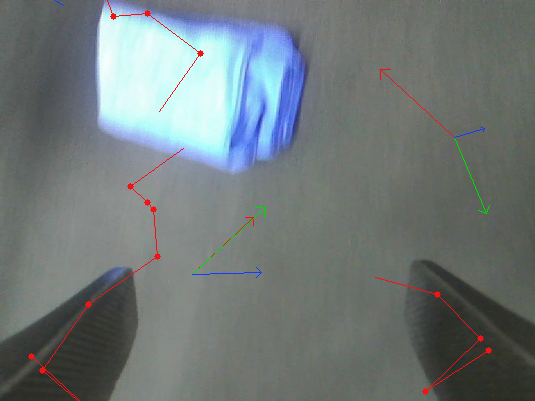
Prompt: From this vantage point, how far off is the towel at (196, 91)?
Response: 345 mm

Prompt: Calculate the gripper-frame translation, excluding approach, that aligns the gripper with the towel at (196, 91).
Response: 54 mm to the left and 22 mm up

